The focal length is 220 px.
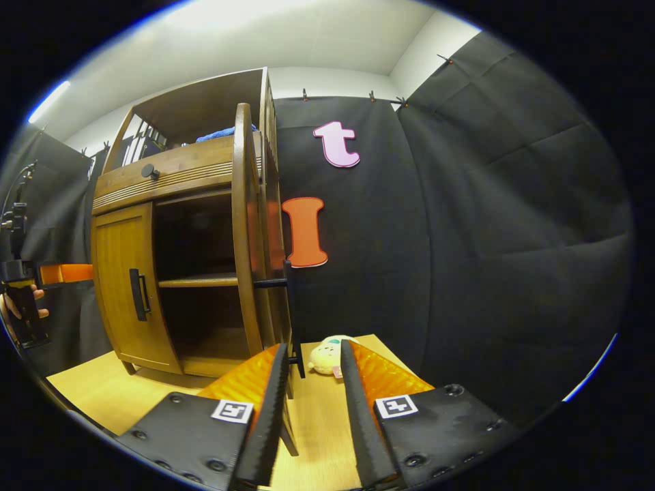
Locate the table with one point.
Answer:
[142, 402]

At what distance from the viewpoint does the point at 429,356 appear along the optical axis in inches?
33.12

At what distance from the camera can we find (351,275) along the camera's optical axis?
93.8cm

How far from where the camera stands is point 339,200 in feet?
3.08

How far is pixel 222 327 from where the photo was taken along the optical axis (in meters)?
0.75

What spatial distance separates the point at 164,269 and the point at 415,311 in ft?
3.27

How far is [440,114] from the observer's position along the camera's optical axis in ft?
2.46

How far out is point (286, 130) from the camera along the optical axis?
0.91 m

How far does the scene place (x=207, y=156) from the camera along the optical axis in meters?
0.42

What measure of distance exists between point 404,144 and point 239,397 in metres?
1.19

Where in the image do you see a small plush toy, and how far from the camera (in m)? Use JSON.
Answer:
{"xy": [325, 354], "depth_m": 0.609}

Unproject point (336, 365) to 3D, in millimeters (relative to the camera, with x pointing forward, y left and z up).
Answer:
(577, -35, -418)

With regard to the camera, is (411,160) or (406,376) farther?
(411,160)

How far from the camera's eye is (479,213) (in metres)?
0.68

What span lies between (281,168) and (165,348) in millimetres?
899

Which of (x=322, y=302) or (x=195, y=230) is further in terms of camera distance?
(x=322, y=302)

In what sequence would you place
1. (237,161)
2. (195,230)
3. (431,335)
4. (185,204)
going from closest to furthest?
(237,161) → (185,204) → (195,230) → (431,335)

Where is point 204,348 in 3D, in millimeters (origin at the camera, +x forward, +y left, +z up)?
(558, 396, -384)

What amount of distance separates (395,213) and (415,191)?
163mm
